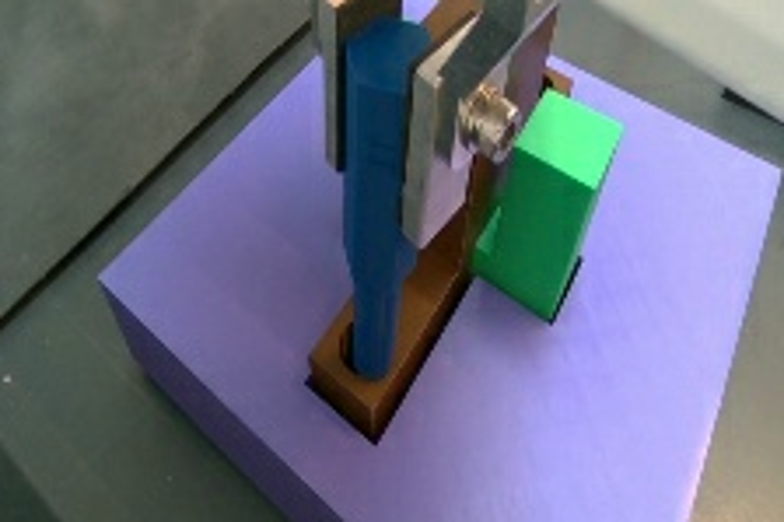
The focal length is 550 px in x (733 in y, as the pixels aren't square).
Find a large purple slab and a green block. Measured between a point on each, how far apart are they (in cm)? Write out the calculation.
Large purple slab: at (523, 520), depth ≈ 18.4 cm
Green block: at (530, 246), depth ≈ 20.9 cm
Gap across the image ≈ 7.1 cm
Depth gap = 20.9 - 18.4 = 2.5 cm
Straight-line distance = √(gap across the image² + depth gap²) = √(7.1² + 2.5²) = 7.5 cm
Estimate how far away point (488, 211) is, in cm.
22.6
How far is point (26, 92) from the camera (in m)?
0.300
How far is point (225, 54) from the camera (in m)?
0.373
